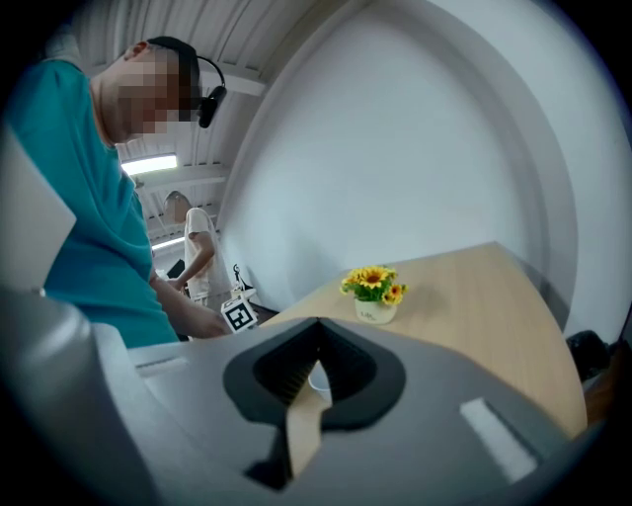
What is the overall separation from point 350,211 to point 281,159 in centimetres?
89.1

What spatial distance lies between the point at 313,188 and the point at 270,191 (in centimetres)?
69.3

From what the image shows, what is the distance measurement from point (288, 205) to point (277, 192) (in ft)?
0.729

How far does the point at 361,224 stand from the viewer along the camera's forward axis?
0.962 meters

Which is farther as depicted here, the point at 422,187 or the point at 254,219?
the point at 254,219

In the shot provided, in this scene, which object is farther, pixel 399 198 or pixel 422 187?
pixel 399 198

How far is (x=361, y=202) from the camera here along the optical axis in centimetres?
91.4

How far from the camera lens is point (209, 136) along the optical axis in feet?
4.983

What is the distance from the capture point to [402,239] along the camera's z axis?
0.801m

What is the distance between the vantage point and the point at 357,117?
728 millimetres

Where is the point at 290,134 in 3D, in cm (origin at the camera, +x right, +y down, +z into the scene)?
(-23.3, -102.2, 113.9)

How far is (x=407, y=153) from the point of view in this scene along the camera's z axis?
0.636 meters

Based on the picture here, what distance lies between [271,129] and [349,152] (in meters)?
1.020

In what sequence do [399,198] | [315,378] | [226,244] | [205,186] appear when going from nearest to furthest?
[315,378] < [399,198] < [205,186] < [226,244]

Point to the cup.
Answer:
(319,381)

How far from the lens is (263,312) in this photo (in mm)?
2855

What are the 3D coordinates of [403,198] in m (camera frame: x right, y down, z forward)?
(0.477, -0.279, 0.732)

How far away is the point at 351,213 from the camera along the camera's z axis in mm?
996
